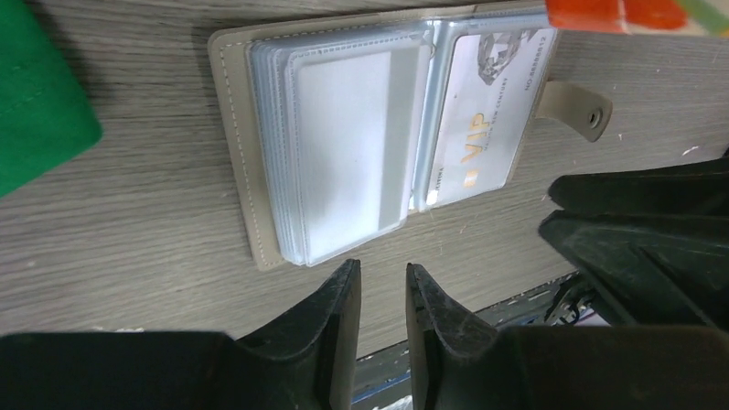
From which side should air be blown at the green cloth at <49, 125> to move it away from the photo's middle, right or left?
right
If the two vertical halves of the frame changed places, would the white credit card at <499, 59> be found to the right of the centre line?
no
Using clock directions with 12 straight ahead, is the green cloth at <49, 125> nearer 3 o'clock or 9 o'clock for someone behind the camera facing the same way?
9 o'clock
